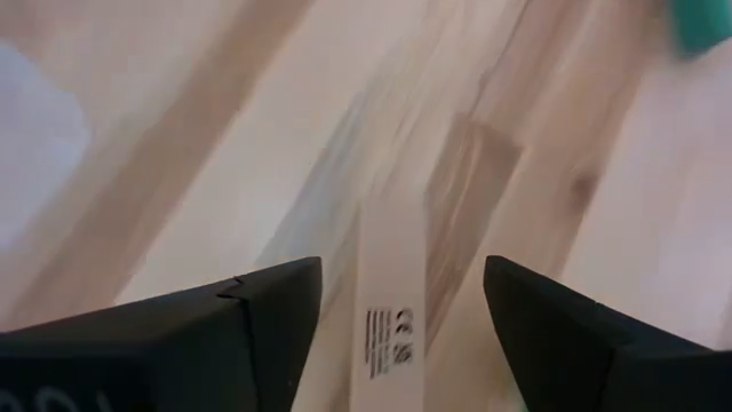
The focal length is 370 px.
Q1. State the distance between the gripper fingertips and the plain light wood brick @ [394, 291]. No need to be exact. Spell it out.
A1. sixty-three millimetres

